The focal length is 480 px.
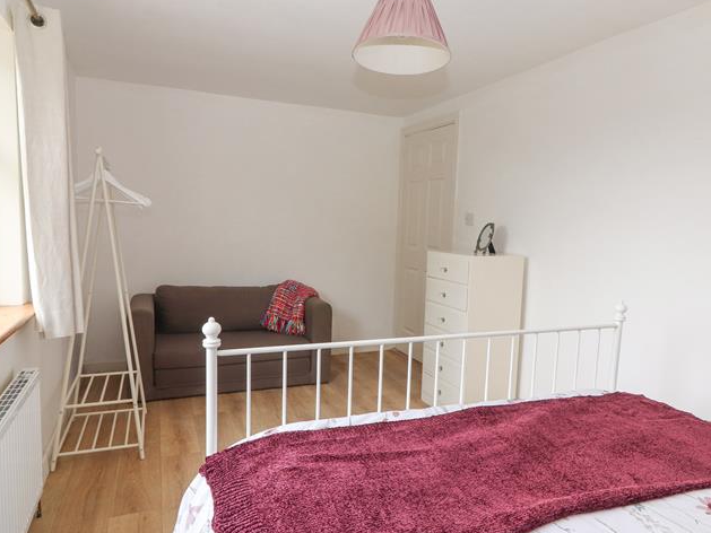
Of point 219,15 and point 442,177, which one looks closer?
point 219,15

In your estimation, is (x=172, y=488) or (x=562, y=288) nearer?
(x=172, y=488)

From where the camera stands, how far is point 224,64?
315 cm

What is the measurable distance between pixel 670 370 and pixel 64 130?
2975 millimetres

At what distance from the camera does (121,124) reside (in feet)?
12.3

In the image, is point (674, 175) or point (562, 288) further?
point (562, 288)

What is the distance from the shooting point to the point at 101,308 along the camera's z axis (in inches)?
150

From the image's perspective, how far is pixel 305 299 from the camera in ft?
12.7

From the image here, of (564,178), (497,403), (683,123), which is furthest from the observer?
(564,178)

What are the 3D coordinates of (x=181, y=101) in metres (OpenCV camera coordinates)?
(-1.41, -1.34, 3.88)

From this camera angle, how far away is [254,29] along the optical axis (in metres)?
2.53

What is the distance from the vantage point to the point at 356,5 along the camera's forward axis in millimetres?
2185

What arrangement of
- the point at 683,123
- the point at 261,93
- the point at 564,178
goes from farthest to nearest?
the point at 261,93 → the point at 564,178 → the point at 683,123

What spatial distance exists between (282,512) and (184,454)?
1.74m

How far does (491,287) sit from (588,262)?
0.61 m

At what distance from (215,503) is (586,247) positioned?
2.37 meters

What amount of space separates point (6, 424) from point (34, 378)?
36 centimetres

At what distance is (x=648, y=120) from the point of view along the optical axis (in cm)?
234

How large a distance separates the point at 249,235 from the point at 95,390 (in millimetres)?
1654

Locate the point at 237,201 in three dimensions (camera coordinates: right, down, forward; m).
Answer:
(-1.01, -0.57, 4.15)

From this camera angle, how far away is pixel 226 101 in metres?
4.01

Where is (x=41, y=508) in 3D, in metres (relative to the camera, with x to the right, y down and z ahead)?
(-1.35, 1.04, 2.11)

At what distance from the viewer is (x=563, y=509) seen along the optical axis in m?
1.17
